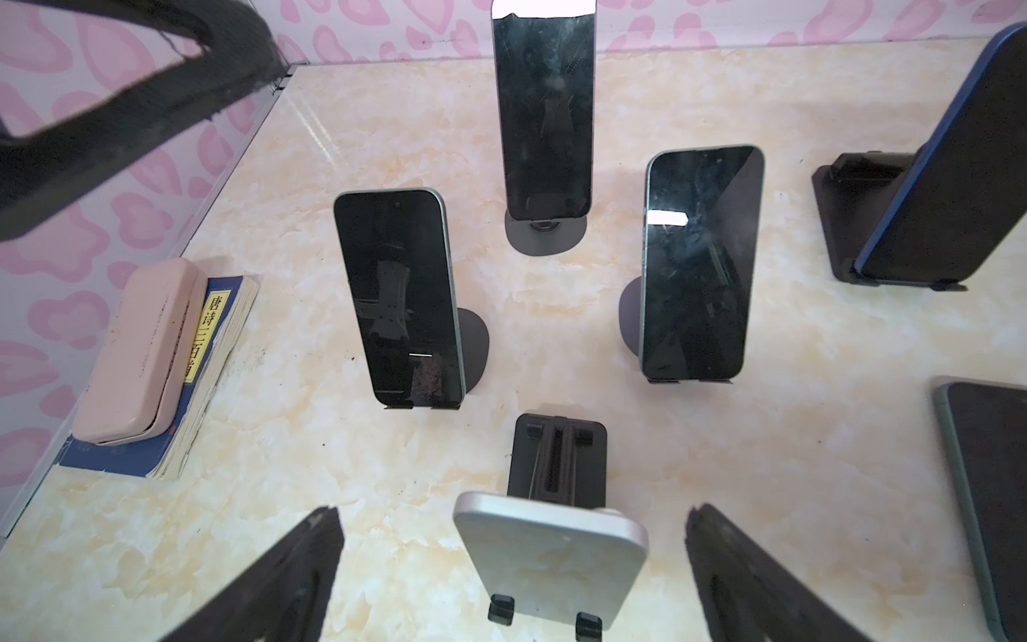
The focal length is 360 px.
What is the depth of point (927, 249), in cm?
25.3
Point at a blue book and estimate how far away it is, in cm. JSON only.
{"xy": [151, 458], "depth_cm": 30.4}
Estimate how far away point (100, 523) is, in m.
0.305
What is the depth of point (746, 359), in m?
0.282
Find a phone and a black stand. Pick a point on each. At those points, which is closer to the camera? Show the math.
Phone: at (390, 223), depth ~ 22.4 cm
Black stand: at (536, 237), depth ~ 35.9 cm
Comparison: 22.4 < 35.9
Closer: phone
